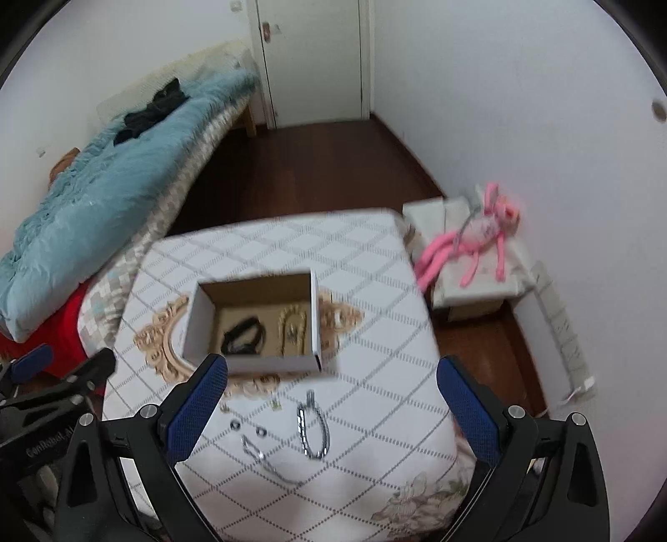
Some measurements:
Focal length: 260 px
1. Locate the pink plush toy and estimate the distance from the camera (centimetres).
(471,237), 73 centimetres
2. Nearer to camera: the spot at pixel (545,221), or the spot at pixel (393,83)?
spot at pixel (545,221)
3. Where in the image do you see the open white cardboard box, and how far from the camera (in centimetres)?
(196,329), 32 centimetres
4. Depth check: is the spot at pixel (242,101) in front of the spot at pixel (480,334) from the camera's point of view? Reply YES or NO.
NO
